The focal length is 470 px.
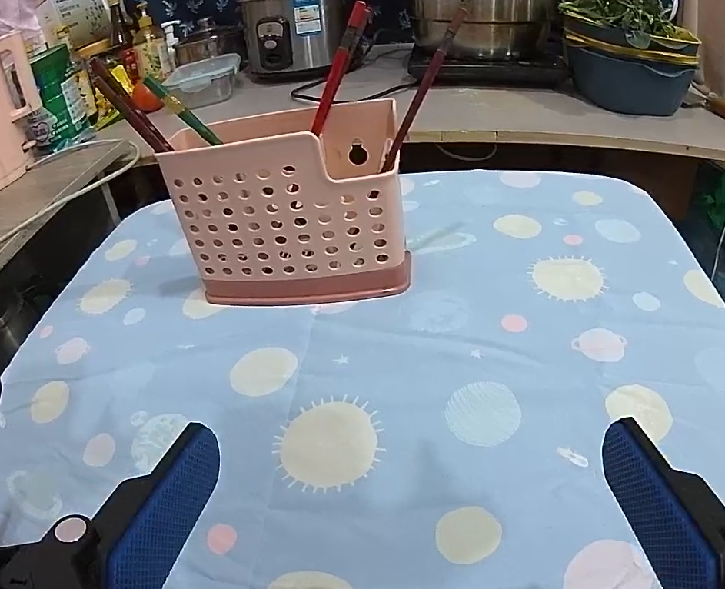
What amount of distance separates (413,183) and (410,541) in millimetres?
409

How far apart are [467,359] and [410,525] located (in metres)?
0.13

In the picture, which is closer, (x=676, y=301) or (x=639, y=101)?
(x=676, y=301)

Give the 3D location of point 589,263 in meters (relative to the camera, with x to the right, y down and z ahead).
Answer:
(0.198, -0.028, 0.385)

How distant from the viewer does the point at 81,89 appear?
0.84m

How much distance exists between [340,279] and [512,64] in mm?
554

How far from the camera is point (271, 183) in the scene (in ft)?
1.09

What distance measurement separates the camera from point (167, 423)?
1.026ft

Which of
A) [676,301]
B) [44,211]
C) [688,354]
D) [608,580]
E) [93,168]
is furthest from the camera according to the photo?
[93,168]

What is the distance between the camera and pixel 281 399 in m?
0.32

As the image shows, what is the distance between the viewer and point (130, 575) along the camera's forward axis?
6.8 centimetres

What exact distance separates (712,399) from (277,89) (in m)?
0.85

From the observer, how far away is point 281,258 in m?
0.37

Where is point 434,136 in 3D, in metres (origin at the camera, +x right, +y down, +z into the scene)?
(0.091, -0.205, 0.590)

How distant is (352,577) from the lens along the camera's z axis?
0.709 ft

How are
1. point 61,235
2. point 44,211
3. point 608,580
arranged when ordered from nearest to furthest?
point 608,580, point 44,211, point 61,235

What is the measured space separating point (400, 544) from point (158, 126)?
2.642ft

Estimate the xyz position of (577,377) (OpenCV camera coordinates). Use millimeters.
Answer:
(142, 56, 291)

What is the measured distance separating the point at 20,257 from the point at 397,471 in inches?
26.69

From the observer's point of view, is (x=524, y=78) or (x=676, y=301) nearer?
(x=676, y=301)

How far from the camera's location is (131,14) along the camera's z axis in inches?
41.13

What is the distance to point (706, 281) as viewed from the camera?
34.8cm

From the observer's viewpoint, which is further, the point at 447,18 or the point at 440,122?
the point at 447,18
